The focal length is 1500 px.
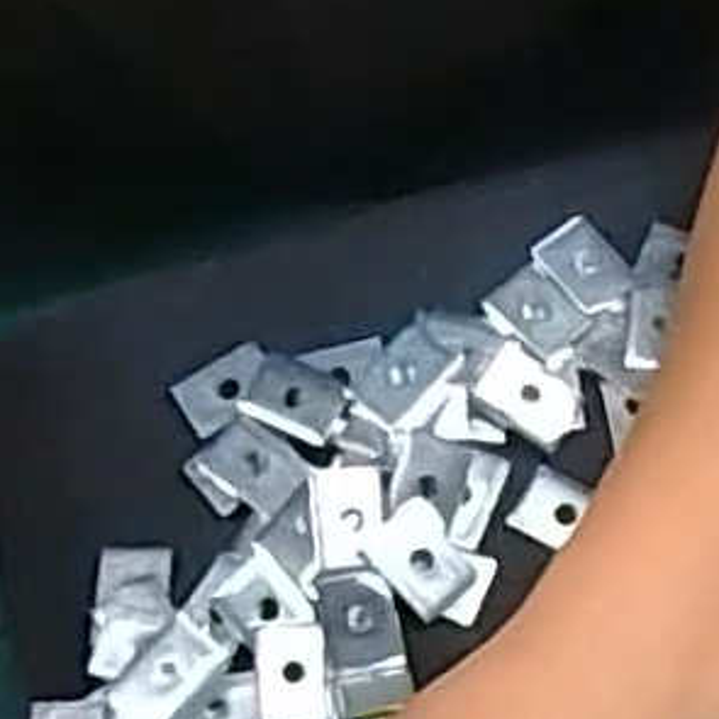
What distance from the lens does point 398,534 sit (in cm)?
41.0

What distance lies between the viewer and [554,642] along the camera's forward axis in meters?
0.330

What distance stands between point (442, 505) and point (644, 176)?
0.120 m

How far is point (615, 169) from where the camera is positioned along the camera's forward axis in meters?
0.448

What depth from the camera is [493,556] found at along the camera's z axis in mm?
415

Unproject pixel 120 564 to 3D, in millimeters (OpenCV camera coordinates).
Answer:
(-64, 56, 420)

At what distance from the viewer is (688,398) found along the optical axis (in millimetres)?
340

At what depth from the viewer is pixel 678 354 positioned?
351 mm

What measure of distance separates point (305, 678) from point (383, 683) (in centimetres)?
2.0

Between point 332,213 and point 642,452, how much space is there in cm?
15.5

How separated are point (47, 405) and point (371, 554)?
10.9cm

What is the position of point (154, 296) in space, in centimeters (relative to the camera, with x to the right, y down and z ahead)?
(-6.1, -1.9, 45.7)

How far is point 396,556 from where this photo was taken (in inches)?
16.05

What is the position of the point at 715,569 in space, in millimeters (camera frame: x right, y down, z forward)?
(78, 46, 324)

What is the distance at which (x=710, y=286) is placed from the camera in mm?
359

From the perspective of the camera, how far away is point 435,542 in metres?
0.409

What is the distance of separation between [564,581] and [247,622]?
4.22 inches
